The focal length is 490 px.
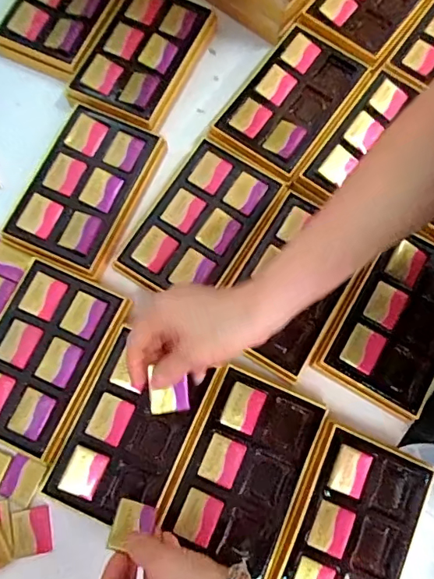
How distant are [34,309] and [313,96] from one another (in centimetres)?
36.7

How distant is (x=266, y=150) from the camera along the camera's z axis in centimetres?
51.7

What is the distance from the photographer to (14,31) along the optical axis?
55.7 cm

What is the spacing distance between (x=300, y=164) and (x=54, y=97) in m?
0.294

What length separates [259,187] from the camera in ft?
1.643

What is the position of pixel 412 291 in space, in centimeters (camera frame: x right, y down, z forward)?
(19.3, 0.2, 48.1)

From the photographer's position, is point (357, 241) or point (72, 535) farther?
point (72, 535)

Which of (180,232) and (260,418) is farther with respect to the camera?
(180,232)

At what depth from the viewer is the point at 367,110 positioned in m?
0.520

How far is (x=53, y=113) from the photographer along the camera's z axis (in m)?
0.568

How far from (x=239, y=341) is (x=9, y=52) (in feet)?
1.470

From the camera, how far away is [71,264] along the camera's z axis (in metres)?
0.478

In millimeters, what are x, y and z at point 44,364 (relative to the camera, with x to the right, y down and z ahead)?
(-160, 69, 450)

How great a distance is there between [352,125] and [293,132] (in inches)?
2.54

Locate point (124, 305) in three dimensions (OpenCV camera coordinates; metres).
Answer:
(-0.089, 0.015, 0.468)

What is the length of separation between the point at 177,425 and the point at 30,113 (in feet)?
1.288

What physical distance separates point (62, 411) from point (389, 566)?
31.9 centimetres

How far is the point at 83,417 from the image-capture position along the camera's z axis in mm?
437

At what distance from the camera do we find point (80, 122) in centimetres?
51.6

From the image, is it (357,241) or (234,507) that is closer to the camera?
(357,241)

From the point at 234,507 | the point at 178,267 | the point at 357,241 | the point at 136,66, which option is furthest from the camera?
the point at 136,66

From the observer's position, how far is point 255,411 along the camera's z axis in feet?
1.443

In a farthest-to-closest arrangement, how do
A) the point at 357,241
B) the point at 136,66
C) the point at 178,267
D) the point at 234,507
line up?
1. the point at 136,66
2. the point at 178,267
3. the point at 234,507
4. the point at 357,241
